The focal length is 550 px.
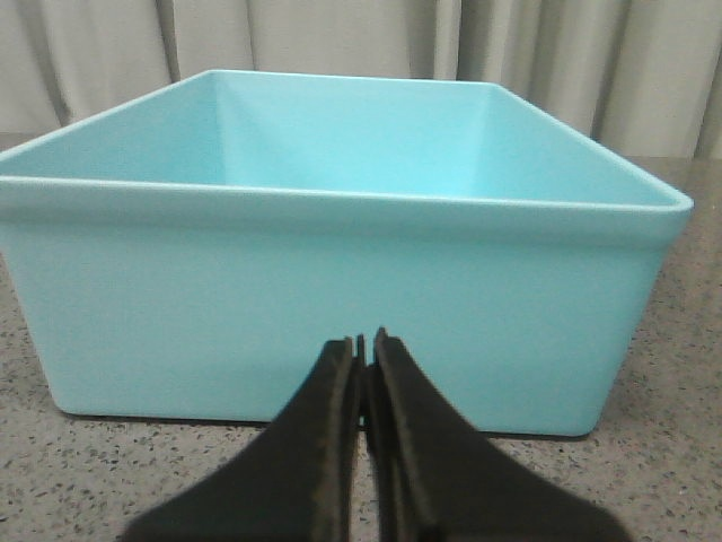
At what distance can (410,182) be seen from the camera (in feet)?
1.61

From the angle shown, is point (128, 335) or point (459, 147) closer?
point (128, 335)

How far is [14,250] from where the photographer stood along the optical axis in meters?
0.18

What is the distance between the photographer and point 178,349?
0.20m

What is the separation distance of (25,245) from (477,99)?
0.37 metres

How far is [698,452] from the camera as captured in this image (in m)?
0.22

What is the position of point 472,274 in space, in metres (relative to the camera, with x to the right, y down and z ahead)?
(0.037, 0.010, 0.186)

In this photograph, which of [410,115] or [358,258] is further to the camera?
[410,115]

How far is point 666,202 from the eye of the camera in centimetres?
19.2

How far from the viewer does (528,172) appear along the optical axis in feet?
1.13

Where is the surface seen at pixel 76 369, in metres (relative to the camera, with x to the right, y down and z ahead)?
(-0.107, 0.046, 0.208)

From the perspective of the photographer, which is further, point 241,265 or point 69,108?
point 69,108

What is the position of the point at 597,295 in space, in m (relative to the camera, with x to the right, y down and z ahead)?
(0.080, 0.017, 0.190)

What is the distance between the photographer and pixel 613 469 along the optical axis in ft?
0.69

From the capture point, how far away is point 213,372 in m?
0.21

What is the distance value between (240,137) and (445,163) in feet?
0.58

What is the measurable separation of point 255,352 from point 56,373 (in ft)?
0.25

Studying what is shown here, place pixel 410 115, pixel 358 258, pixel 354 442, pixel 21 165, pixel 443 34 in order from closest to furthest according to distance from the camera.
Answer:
pixel 354 442 → pixel 358 258 → pixel 21 165 → pixel 410 115 → pixel 443 34

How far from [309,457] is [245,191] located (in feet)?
0.38

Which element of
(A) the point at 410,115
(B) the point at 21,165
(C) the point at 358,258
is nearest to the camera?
(C) the point at 358,258

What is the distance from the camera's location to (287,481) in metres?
0.07

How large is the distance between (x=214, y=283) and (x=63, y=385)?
78 mm
